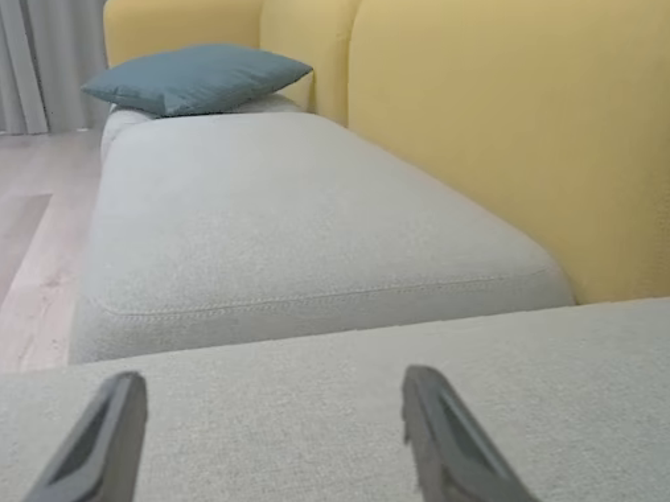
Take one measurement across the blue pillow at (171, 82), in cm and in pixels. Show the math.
True size ≈ 64.6 cm
Edge pixels: (84, 91), (311, 68)
Apparent size = √((311 - 84)² + (91 - 68)²) = 228 px
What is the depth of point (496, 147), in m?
0.92
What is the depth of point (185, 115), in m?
1.60
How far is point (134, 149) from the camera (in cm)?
124.4
